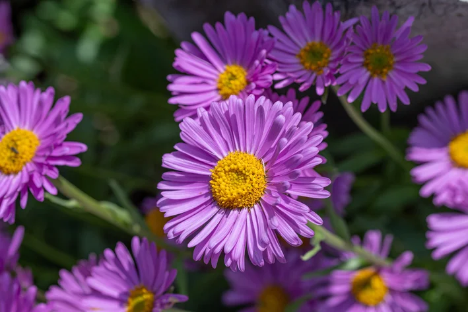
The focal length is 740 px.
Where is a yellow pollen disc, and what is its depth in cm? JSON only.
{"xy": [238, 180], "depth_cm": 18.2}
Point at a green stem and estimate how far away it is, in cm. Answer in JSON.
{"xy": [110, 216], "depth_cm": 21.6}
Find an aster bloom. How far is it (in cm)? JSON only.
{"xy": [242, 181], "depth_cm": 18.2}
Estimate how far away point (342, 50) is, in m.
0.187
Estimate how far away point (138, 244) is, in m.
0.207
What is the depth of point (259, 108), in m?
0.178
